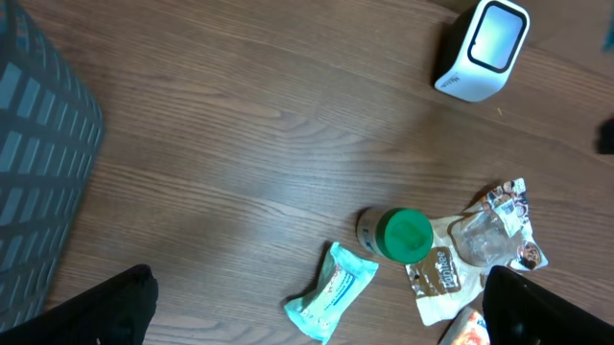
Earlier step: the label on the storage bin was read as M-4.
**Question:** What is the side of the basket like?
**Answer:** It has rows of slot-shaped openings or indentations.

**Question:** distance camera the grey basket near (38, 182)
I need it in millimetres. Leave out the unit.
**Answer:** 253

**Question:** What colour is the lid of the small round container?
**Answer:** The lid is green.

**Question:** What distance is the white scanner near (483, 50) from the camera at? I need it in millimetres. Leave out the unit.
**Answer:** 433

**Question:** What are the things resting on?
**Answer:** A brown wooden surface

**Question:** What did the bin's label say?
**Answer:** M-4

